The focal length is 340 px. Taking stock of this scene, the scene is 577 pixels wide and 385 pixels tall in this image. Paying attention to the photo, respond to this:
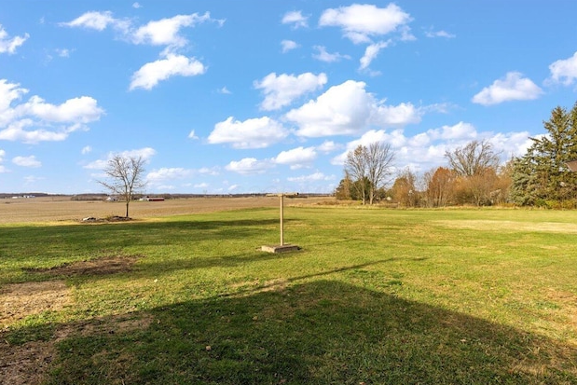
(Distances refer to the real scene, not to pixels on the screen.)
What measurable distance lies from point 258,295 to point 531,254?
380 inches

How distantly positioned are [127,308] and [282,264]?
14.5 ft

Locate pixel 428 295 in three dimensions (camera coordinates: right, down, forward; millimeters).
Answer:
(2587, 1901, 6279)

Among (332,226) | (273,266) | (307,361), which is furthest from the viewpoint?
(332,226)

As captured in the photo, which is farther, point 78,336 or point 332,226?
point 332,226

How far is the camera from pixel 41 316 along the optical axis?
5.06 m

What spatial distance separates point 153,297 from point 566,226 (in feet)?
76.8

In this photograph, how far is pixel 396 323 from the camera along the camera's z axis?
16.0 ft

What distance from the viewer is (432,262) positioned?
31.4 ft

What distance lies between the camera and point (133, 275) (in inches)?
309

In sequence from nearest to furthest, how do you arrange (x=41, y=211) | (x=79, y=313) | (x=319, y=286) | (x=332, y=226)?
(x=79, y=313)
(x=319, y=286)
(x=332, y=226)
(x=41, y=211)

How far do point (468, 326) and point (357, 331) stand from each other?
5.30 ft

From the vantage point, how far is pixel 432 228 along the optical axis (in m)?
19.3

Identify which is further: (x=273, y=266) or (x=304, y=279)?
(x=273, y=266)

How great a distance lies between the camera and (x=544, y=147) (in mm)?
44539

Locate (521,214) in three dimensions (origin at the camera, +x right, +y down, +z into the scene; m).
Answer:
(21.44, 2.08, 31.26)

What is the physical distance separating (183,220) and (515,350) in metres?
22.9

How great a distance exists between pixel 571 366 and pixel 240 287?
16.6ft

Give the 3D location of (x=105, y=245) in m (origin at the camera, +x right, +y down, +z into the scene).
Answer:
(-6.78, 1.98, 12.57)

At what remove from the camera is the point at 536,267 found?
8.94 meters

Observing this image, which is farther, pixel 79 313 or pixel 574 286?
pixel 574 286

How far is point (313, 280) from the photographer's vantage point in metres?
7.40

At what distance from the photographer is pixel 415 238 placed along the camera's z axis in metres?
15.2
